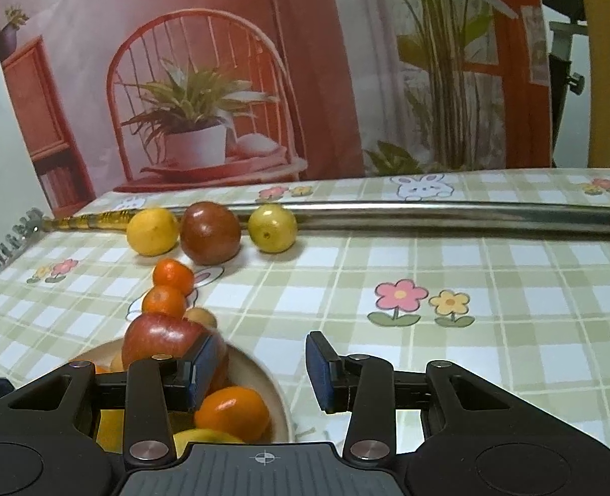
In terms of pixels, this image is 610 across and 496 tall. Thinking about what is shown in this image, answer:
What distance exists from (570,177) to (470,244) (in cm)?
24.9

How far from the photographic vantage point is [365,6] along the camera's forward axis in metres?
0.55

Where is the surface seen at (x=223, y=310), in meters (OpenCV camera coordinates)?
(-0.068, 0.052, 0.307)

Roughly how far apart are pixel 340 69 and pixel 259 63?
14.9cm

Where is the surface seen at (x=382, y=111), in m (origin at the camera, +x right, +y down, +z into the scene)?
(0.147, -0.250, 0.656)

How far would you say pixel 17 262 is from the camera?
47.2 cm

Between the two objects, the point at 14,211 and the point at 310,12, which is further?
the point at 14,211

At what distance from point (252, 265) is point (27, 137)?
0.86 metres

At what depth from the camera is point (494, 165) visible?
0.65m

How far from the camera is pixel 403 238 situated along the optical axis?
35.5cm

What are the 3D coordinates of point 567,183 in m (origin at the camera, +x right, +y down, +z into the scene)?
(0.349, -0.084, 0.402)

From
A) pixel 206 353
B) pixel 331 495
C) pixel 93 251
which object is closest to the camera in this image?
pixel 331 495

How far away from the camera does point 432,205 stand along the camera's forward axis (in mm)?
346

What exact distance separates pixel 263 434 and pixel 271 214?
22.0cm

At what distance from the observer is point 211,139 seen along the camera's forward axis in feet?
2.42

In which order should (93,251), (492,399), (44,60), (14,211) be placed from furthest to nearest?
(14,211) → (44,60) → (93,251) → (492,399)

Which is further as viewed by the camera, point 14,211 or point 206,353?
point 14,211

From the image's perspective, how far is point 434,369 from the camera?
3.65 inches

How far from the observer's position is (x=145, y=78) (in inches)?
26.67

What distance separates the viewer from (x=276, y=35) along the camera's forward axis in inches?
23.82

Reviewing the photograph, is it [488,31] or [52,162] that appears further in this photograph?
[52,162]

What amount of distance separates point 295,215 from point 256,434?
25.5cm

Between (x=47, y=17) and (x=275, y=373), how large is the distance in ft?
3.03
